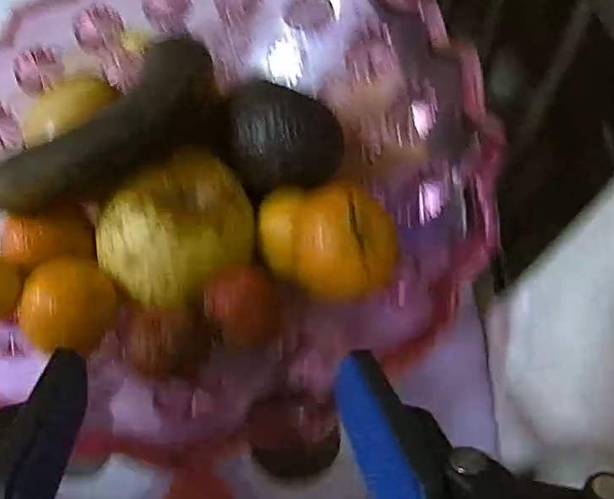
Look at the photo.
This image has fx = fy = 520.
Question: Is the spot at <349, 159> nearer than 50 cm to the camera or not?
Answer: Yes

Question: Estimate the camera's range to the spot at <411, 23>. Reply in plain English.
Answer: 22.9 cm from the camera.

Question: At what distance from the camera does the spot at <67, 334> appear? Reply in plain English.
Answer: The spot at <67, 334> sits about 16.9 cm away.

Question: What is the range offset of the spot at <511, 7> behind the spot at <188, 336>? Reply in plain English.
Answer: 22.7 cm farther.

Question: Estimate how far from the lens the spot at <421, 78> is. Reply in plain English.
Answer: Approximately 22.7 cm.

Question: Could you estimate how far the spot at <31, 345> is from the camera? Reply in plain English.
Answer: Its depth is about 18.3 cm.

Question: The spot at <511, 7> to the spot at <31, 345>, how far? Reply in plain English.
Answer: Just about 45.3 cm.

